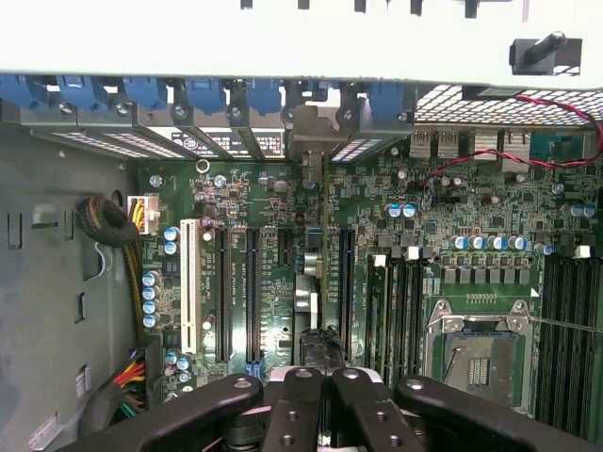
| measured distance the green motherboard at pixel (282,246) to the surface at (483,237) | 13.7 cm |
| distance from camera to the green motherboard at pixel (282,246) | 24.1 cm |
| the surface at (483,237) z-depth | 25.2 cm |
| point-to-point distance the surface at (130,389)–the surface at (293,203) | 15.0 cm |
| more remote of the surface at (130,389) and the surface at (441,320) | the surface at (441,320) |
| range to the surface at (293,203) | 24.6 cm |
